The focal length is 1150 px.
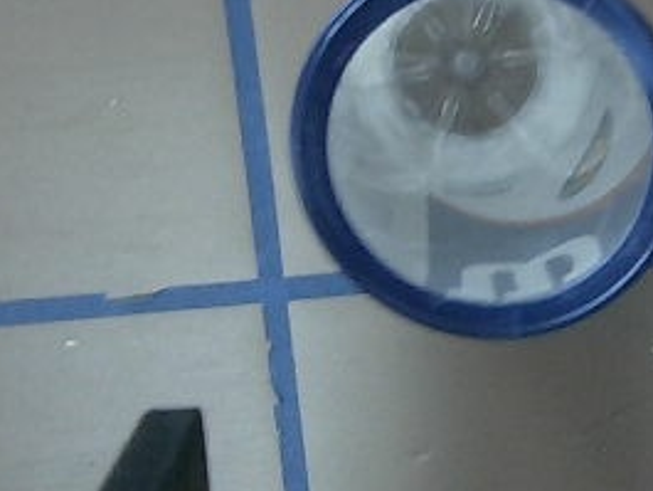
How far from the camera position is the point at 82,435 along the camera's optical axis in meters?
0.473

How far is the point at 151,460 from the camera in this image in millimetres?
135

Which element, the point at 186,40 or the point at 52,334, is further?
the point at 52,334

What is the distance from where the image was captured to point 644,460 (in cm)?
45.2

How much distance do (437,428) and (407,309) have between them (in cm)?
10.6

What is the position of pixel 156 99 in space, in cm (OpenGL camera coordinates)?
(-6.3, 5.4, -43.5)

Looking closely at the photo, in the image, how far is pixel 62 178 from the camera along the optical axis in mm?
447

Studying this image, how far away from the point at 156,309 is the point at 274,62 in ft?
0.348

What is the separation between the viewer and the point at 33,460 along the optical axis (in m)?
0.478

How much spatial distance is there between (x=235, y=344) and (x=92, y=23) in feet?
0.433

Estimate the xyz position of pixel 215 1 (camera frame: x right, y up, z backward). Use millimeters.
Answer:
(-40, 89, -423)

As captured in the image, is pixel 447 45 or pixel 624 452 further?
pixel 624 452

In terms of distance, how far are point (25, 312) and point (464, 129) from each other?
182mm

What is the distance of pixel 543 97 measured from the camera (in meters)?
0.411

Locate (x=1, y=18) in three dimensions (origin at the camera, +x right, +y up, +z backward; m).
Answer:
(-0.118, 0.083, -0.433)

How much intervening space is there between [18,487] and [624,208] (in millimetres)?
269

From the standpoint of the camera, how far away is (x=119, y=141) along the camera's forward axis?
44.1 cm

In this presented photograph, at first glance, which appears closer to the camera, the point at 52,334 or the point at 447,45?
the point at 447,45

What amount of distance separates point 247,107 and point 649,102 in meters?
0.150

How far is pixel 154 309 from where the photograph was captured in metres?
0.456

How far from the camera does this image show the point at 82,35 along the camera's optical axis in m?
0.432
